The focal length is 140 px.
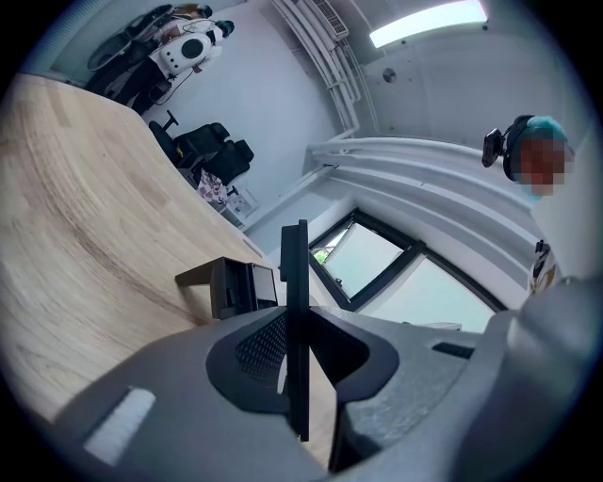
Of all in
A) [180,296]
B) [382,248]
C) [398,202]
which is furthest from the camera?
[382,248]

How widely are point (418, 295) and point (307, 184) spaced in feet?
6.631

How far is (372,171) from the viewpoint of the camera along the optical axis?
4.871 ft

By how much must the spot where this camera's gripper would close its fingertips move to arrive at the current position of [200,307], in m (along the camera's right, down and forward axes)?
(-0.153, 0.045, 0.059)

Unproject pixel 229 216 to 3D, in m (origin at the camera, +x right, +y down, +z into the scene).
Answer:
(-1.212, -0.387, 2.251)

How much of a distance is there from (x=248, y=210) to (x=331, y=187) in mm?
1367

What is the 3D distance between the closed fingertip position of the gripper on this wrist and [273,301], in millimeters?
129

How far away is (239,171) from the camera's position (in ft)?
6.424

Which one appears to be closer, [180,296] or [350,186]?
[180,296]

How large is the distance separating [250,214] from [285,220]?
685 millimetres

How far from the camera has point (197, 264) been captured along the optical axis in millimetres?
222

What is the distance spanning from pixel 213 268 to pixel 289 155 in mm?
2542

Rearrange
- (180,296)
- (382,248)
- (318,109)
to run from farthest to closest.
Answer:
1. (318,109)
2. (382,248)
3. (180,296)

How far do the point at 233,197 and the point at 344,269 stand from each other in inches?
70.78

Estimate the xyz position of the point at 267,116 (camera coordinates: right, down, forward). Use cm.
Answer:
(-52.1, -188.7, 176.0)

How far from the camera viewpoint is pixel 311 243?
1792 mm

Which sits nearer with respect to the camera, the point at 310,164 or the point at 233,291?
the point at 233,291

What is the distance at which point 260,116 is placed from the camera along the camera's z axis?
67.85 inches

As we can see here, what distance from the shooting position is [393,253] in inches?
52.67

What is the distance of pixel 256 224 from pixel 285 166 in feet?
3.672

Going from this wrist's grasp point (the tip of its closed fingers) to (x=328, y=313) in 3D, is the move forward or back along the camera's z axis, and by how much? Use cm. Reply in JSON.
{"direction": "back", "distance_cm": 2.9}

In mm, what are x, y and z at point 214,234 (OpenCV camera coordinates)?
(-236, -11, 354)

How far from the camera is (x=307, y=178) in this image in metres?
2.061

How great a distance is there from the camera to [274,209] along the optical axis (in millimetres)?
2205

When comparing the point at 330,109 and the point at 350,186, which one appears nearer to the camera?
the point at 350,186

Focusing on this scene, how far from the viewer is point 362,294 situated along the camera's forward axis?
1.109 m

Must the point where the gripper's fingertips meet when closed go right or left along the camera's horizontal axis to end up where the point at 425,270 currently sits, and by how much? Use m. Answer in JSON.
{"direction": "right", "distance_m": 1.102}
